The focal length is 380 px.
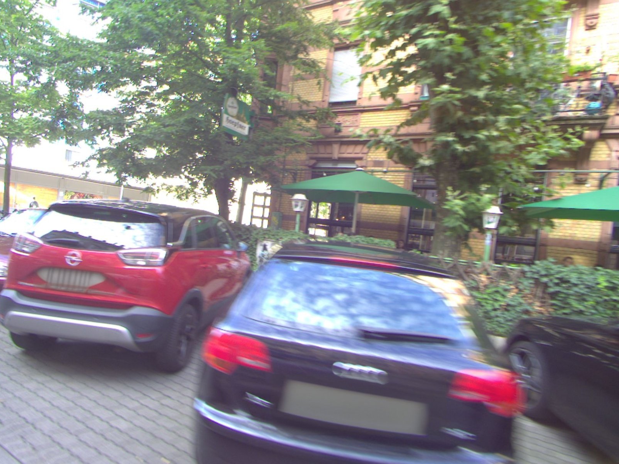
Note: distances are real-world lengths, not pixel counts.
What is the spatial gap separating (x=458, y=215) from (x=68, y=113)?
1010cm

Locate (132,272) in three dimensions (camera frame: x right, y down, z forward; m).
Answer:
(-1.50, 0.33, 3.16)

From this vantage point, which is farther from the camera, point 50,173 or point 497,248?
point 50,173

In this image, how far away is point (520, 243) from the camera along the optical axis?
1024 cm

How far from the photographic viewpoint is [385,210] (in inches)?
463

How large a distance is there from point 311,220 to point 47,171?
23.9m

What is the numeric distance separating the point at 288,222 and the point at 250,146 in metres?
5.13

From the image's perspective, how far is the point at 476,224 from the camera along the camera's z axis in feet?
26.4

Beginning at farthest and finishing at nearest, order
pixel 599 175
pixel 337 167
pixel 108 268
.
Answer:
pixel 337 167
pixel 599 175
pixel 108 268

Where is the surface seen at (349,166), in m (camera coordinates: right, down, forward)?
(1.29, -2.06, 12.57)

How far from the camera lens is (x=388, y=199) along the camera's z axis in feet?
36.7

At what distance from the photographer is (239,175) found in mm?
9818

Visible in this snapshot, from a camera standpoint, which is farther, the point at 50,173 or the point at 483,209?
the point at 50,173

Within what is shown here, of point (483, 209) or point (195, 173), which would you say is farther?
point (195, 173)

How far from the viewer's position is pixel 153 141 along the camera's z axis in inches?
312

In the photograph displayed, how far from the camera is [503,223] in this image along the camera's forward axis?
7.61 m

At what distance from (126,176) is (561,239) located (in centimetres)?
1109

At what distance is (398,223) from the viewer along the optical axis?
11557 mm

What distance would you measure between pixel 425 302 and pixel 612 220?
8172mm

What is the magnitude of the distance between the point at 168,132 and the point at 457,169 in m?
5.79

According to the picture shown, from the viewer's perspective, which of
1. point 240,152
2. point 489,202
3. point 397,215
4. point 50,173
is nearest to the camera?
point 489,202

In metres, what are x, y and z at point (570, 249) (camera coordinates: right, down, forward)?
(6.31, 0.41, 9.54)

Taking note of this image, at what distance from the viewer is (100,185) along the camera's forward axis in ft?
101
